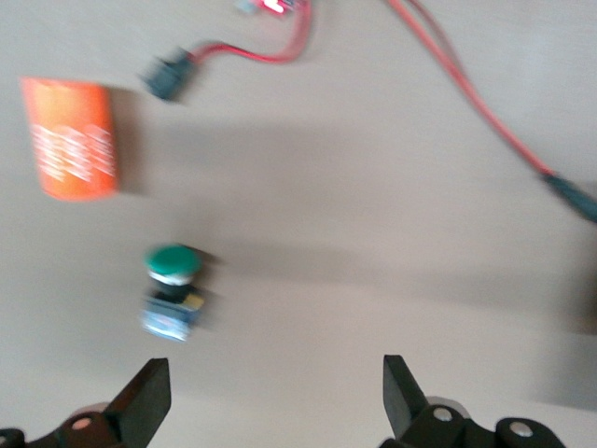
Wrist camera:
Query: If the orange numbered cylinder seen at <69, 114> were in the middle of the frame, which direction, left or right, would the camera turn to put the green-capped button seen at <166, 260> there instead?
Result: Right
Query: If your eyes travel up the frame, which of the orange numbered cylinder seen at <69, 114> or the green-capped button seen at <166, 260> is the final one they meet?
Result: The orange numbered cylinder
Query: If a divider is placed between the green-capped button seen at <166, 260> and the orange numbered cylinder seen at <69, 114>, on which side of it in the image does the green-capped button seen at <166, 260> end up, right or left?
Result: Right
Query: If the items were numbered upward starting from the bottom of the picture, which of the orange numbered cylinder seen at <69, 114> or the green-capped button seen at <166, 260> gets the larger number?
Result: The orange numbered cylinder
